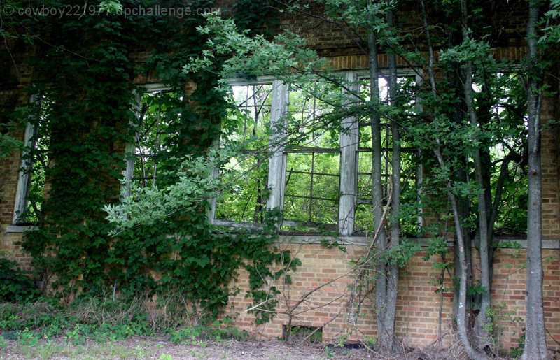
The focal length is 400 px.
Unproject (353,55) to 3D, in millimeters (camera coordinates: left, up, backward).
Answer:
(-1118, 1905, -6066)

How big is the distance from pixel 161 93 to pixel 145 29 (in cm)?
113

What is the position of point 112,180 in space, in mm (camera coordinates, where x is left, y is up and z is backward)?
(2801, 0, -6629)

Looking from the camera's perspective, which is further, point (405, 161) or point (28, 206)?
point (28, 206)

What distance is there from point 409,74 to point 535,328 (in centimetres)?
367

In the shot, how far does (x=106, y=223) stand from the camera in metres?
6.39

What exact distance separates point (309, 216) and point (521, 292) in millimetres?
2919

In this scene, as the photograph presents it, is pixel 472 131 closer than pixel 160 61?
Yes

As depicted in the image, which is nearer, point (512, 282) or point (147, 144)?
point (512, 282)

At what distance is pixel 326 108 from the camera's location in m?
5.44

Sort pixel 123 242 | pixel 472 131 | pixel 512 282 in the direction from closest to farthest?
1. pixel 472 131
2. pixel 512 282
3. pixel 123 242

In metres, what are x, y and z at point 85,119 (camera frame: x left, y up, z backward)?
(3.28, 1.02, -6.67)

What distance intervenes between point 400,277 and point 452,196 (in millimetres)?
1331

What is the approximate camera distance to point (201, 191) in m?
4.64

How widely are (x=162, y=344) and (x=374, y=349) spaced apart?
2.66 m

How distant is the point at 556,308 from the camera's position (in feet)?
16.3

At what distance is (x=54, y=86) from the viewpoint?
7.04 metres

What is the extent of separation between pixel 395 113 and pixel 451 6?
6.98ft

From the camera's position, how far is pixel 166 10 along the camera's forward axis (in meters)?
6.83

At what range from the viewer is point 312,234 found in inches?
224

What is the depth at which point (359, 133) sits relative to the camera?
231 inches

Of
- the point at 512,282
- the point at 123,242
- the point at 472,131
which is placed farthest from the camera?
the point at 123,242

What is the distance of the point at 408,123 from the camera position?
15.8 ft
